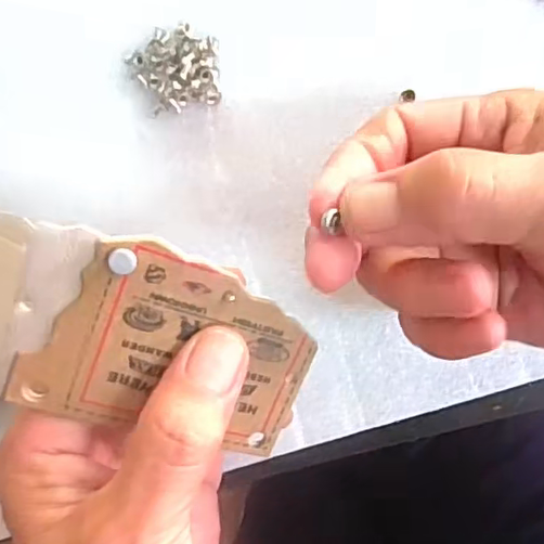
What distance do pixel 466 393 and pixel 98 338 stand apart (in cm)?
13.6

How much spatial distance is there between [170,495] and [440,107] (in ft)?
0.439

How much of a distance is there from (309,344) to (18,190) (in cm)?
13.7

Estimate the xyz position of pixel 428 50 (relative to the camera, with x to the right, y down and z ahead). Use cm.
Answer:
(6.3, -8.7, 26.5)

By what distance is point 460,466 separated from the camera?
14.67 inches

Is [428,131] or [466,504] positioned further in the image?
[466,504]

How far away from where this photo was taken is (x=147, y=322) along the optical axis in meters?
0.180

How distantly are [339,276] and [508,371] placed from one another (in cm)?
9.5

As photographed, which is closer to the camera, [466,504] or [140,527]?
[140,527]

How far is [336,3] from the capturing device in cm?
27.2

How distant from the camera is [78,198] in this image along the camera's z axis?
0.861 ft

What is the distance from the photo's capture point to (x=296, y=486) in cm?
38.8

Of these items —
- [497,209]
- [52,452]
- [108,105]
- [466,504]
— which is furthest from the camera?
[466,504]

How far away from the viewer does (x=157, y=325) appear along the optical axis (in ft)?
0.594

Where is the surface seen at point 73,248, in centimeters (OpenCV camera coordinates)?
(-5.0, -0.5, 17.1)

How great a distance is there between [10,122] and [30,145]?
0.035ft

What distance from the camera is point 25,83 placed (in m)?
0.260

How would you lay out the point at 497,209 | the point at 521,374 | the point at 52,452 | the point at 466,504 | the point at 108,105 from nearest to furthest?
1. the point at 497,209
2. the point at 52,452
3. the point at 521,374
4. the point at 108,105
5. the point at 466,504

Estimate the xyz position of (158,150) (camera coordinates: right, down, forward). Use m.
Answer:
(-0.042, -0.045, 0.261)

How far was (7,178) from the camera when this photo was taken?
0.863 feet

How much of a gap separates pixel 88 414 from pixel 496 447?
27.8 centimetres

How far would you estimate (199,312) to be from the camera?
0.599 feet

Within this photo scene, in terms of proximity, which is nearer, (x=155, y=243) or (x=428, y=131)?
(x=155, y=243)
